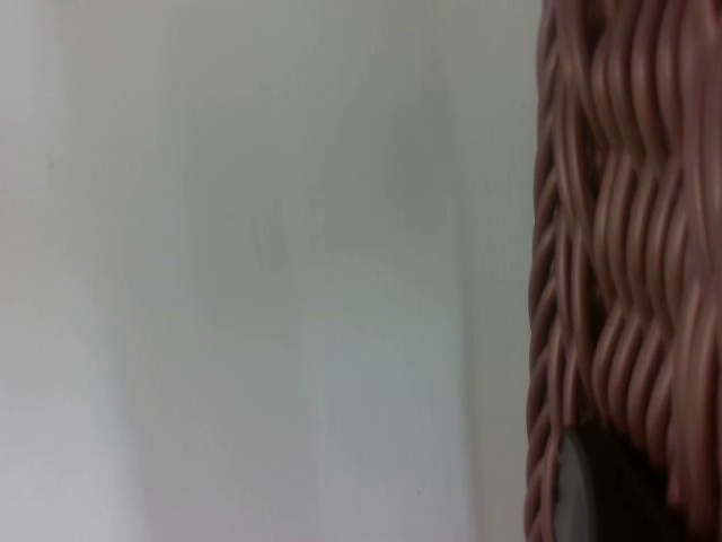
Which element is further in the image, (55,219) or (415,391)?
(415,391)

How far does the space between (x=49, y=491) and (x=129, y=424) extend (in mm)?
25

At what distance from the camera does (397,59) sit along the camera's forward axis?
200mm

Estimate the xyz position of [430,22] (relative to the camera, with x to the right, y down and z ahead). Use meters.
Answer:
(0.019, -0.076, 0.203)

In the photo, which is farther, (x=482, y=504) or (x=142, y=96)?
(x=482, y=504)

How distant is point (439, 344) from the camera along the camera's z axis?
225 mm

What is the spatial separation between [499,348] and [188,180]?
11.7 centimetres

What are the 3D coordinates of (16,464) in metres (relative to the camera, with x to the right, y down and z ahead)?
(-0.087, 0.045, 0.175)

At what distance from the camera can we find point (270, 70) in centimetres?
19.1

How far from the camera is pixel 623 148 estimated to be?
0.124m

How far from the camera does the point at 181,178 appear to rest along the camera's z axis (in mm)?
184

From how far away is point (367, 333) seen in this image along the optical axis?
0.213 metres

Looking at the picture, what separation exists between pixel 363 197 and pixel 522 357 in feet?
0.274

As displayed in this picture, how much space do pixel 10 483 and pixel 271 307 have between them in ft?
0.260

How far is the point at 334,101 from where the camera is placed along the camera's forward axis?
198 mm

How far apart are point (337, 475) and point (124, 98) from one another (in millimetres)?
125

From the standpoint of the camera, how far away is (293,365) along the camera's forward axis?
205 mm

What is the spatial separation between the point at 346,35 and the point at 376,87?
0.64 inches

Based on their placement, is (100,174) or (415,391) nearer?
(100,174)

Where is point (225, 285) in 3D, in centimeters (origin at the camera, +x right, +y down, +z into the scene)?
(-3.9, 0.0, 19.3)

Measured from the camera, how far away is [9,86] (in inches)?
6.44
